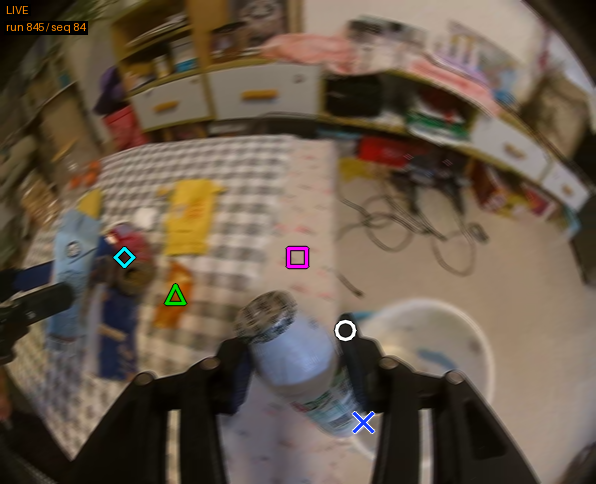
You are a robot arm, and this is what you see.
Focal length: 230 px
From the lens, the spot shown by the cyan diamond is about 19 cm away.
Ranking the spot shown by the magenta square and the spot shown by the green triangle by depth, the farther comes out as the spot shown by the magenta square.
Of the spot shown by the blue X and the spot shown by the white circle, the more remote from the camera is the spot shown by the blue X.
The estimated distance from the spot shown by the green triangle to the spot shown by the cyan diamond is 8 cm.
